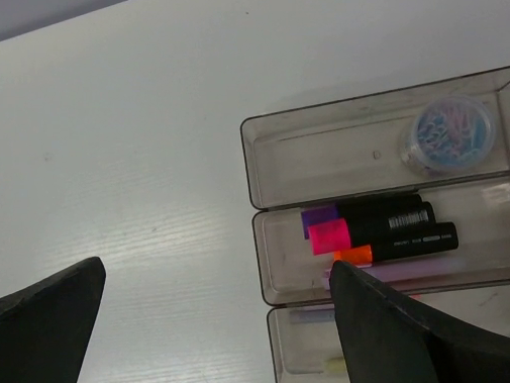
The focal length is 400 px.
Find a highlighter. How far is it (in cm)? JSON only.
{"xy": [343, 233], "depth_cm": 34.0}
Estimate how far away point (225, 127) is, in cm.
39.1
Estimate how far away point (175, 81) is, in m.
0.402
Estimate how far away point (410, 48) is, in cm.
36.0
